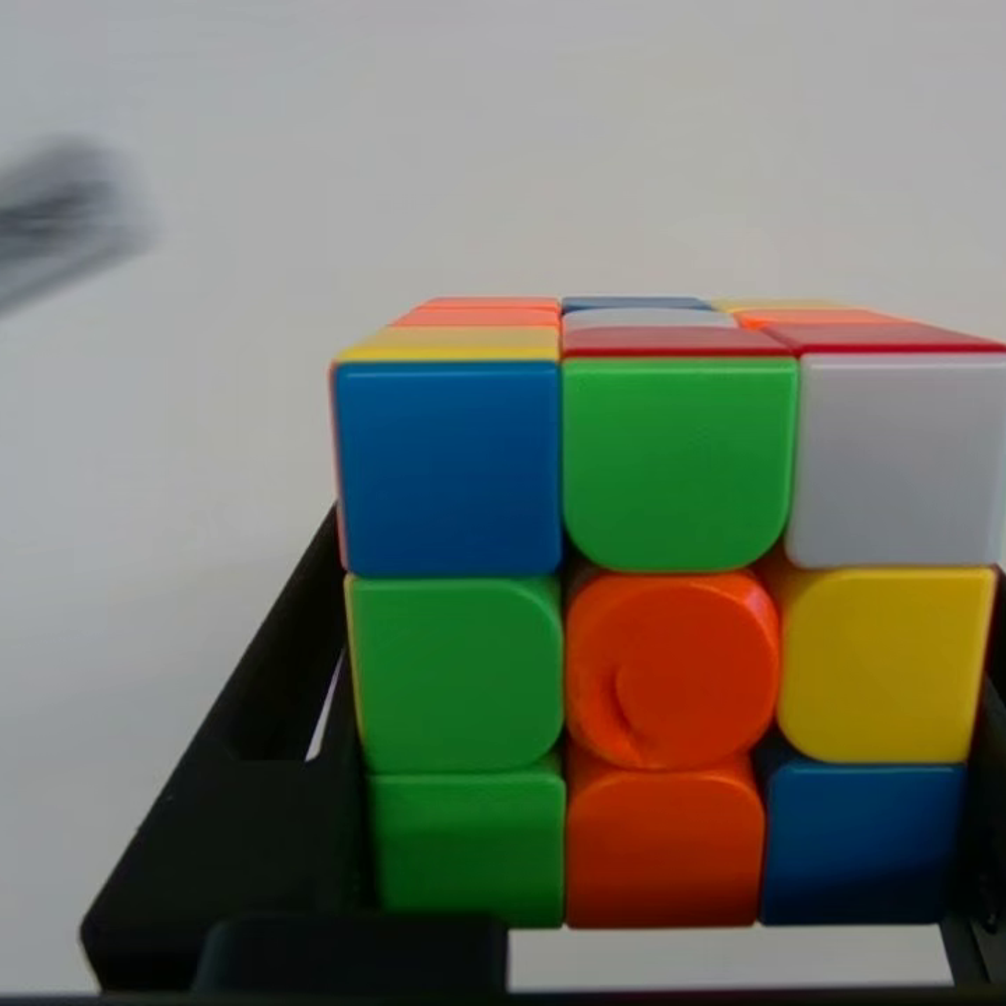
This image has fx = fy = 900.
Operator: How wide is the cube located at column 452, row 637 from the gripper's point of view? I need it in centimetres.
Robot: 1.8 cm
